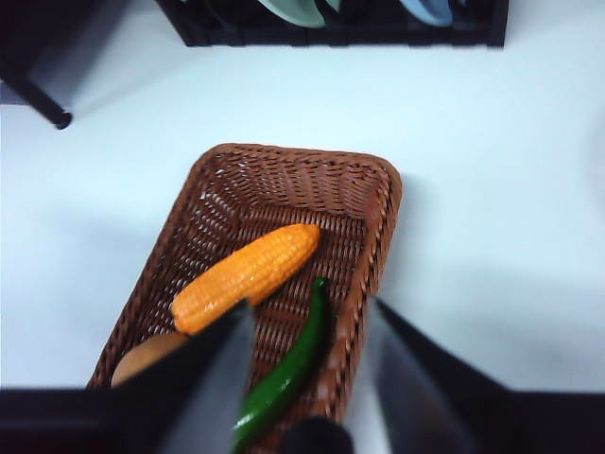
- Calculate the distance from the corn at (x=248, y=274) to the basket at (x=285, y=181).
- The actual distance between the corn at (x=248, y=274) and the basket at (x=285, y=181) is close to 3.9 inches.
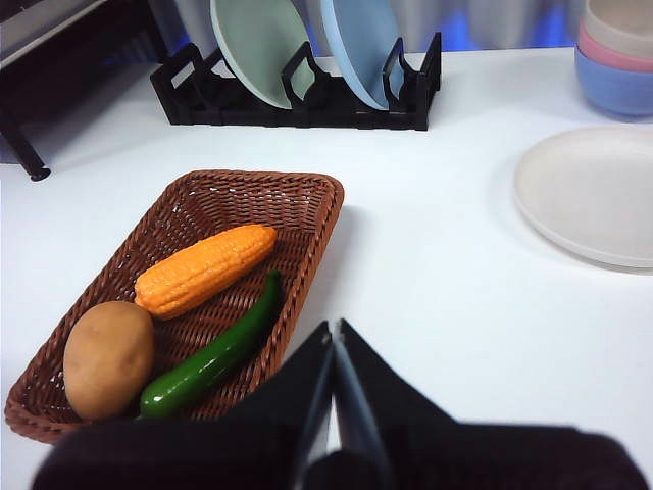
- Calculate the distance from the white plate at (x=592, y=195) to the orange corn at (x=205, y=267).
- The actual distance between the white plate at (x=592, y=195) and the orange corn at (x=205, y=267) is close to 15.0 inches.
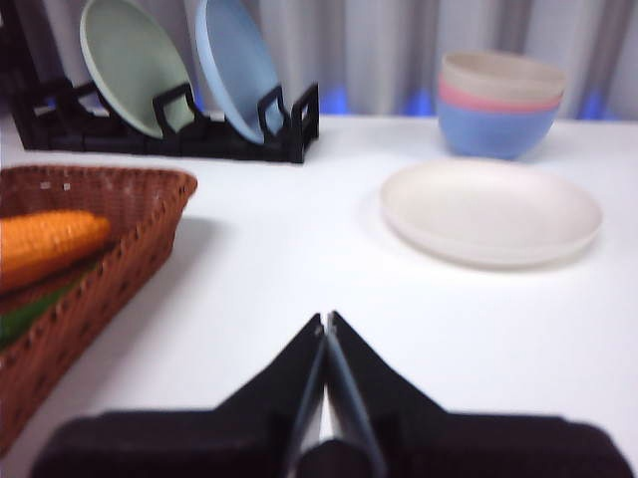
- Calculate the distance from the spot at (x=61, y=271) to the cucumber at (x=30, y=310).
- The actual distance between the spot at (x=61, y=271) and the cucumber at (x=30, y=310) is close to 3.3 inches.
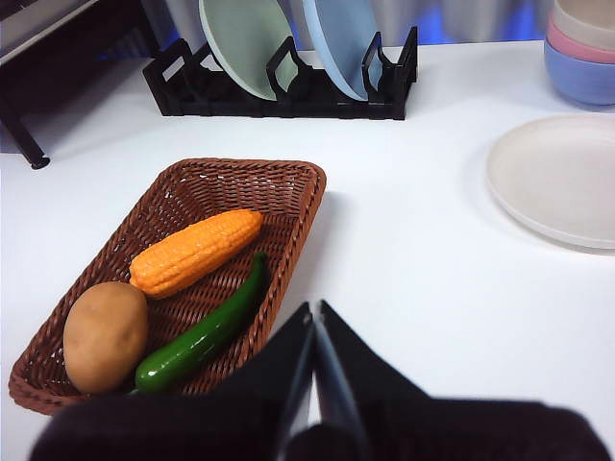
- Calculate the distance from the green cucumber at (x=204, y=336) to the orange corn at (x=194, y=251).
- The actual distance between the green cucumber at (x=204, y=336) and the orange corn at (x=194, y=251) is close to 3.5 inches.
